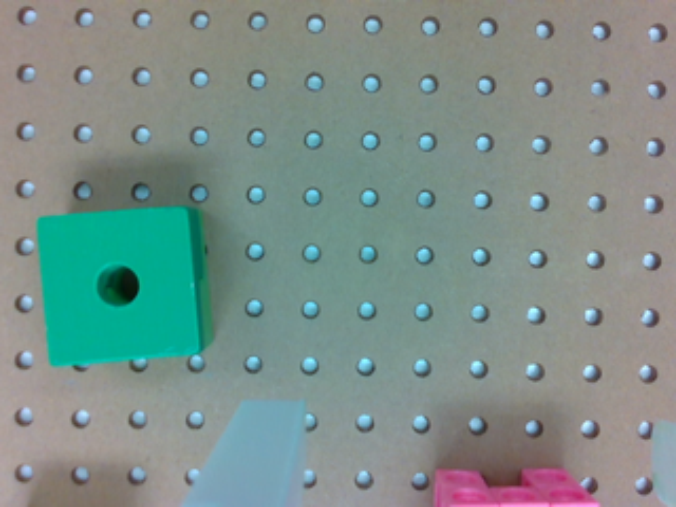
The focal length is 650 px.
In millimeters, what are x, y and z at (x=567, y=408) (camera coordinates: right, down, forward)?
(102, 70, 294)

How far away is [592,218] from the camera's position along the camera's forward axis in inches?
11.50

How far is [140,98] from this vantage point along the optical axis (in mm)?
289

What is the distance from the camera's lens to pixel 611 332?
29.3 cm

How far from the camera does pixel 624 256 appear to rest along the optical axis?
293 millimetres

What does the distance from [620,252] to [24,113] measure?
0.27 m

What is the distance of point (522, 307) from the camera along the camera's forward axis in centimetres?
29.2

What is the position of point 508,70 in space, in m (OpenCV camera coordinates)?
(0.075, -0.081, 0.291)

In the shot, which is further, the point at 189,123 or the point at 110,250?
the point at 189,123

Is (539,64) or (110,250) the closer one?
(110,250)

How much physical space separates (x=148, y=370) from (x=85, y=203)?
7.9cm

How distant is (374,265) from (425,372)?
0.178ft

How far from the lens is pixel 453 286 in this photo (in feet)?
0.96

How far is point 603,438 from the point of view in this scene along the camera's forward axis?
29.4 centimetres

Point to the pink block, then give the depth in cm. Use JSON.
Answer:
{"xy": [512, 489], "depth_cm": 27.1}

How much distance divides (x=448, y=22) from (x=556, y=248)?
11.2cm

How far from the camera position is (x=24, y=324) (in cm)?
29.1
